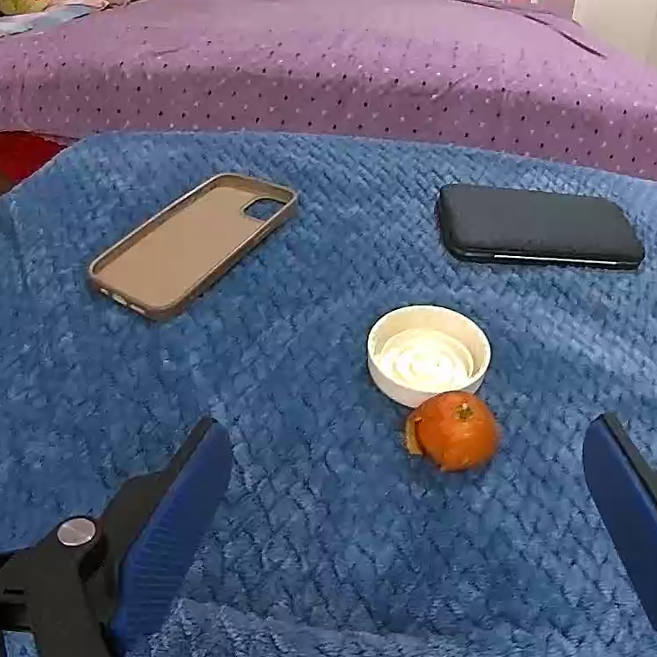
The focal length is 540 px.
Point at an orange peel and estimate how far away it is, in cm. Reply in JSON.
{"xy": [453, 428], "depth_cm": 21.9}
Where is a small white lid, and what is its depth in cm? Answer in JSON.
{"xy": [431, 357], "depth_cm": 27.0}
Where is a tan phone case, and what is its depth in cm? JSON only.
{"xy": [193, 244], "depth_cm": 32.5}
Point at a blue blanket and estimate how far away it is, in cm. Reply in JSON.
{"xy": [318, 558], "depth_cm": 18.2}
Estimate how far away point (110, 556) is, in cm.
6.3
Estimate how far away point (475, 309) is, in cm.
31.7
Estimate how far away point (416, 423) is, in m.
0.23
